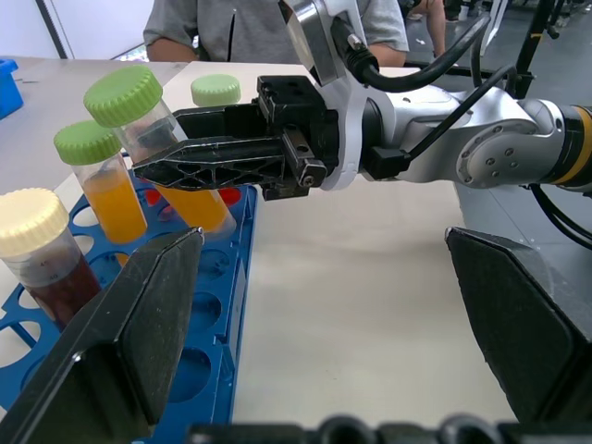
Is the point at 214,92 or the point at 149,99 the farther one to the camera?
the point at 214,92

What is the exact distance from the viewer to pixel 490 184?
0.250 metres

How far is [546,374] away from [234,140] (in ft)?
0.527

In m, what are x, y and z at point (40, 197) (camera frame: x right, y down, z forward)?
(-0.110, -0.011, 0.159)

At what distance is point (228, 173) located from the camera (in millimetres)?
193

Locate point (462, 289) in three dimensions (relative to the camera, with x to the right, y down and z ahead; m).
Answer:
(0.044, 0.017, 0.094)

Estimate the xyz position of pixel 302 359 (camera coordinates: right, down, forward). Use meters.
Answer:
(0.006, 0.083, 0.221)

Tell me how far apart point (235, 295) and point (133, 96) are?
0.388 feet

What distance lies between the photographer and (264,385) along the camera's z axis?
20.9cm

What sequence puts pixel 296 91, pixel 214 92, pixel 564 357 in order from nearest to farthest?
pixel 564 357 < pixel 296 91 < pixel 214 92

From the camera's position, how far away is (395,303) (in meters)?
0.247

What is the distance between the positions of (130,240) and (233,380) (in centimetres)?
11.3

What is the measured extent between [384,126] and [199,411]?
0.178 meters

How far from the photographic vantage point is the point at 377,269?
0.890ft

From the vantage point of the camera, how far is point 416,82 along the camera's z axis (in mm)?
152

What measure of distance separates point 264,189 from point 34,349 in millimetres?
144

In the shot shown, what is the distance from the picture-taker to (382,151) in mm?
209

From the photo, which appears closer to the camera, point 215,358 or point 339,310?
point 215,358

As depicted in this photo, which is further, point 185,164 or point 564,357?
point 185,164

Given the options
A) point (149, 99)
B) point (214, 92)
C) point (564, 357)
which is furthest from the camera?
point (214, 92)

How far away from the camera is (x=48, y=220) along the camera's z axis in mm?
153

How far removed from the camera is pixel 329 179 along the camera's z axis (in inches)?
8.21

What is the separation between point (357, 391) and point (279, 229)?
145 mm
